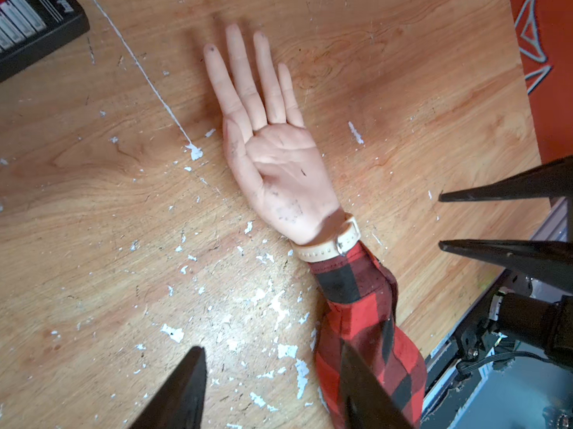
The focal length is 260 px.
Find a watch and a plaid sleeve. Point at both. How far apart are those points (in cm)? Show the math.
Watch: pixel (314, 253), depth: about 22.5 cm
Plaid sleeve: pixel (358, 284), depth: about 22.7 cm
Difference across the image: about 4.6 cm
Depth difference = 22.7 - 22.5 = 0.2 cm
Distance = sqrt(difference across the image^2 + depth difference^2) = sqrt(4.6^2 + 0.2^2) = 4.6 cm
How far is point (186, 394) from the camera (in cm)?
7.6
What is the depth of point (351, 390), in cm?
8.1
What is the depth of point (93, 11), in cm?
18.4
